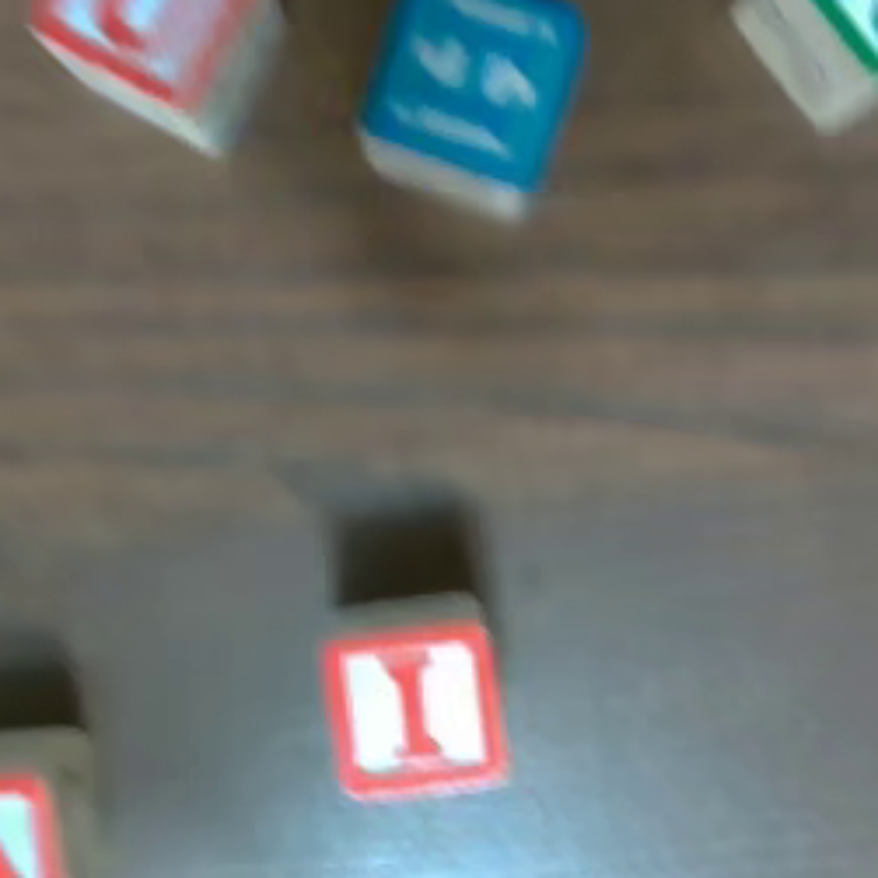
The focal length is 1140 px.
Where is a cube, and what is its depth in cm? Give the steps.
Location: (463, 113)
Endpoints: (382, 61), (565, 119)
Apparent size = √((565 − 382)² + (119 − 61)²) = 192 px
Real size ≈ 3.2 cm
Depth = focal length × real size / apparent size = 1140 × 3.2 / 192 = 19.0 cm
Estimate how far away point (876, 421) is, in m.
0.225
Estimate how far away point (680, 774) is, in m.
0.239
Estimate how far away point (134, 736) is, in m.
0.242
